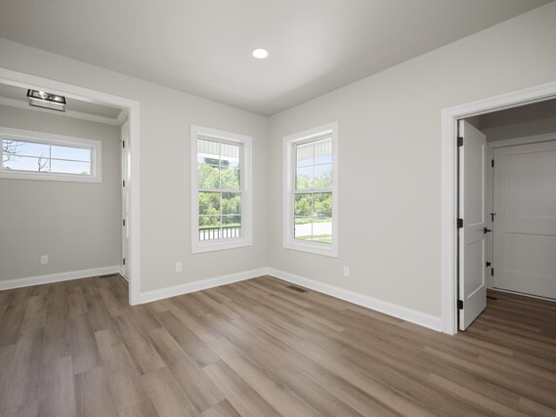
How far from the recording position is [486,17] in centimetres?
217

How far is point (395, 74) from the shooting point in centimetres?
295

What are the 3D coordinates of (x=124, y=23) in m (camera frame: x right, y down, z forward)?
(-1.35, -1.63, 2.24)

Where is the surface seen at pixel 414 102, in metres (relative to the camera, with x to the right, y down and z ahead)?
(1.47, -1.15, 2.80)

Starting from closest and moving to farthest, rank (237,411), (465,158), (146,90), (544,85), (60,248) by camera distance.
(237,411), (544,85), (465,158), (146,90), (60,248)

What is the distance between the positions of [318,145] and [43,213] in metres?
4.55

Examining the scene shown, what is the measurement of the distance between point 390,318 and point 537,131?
3.34m

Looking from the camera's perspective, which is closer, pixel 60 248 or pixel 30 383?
pixel 30 383

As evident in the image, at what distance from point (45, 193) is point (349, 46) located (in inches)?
194

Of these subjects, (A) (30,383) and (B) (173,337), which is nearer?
(A) (30,383)

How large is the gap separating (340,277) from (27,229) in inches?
191

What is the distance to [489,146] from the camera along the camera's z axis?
4055mm

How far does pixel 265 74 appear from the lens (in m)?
3.13

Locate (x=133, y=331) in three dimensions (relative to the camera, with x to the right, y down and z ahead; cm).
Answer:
(-145, 124, 255)

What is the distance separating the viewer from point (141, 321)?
9.04 ft

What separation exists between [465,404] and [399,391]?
1.24 ft

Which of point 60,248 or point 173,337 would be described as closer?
point 173,337

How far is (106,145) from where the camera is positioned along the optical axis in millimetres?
4666

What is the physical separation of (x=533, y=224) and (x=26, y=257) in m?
7.54

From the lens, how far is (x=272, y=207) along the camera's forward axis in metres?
4.64

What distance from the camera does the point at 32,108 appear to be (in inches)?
158

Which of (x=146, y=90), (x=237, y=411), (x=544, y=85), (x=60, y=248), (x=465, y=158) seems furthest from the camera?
(x=60, y=248)

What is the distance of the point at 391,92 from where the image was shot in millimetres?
2989
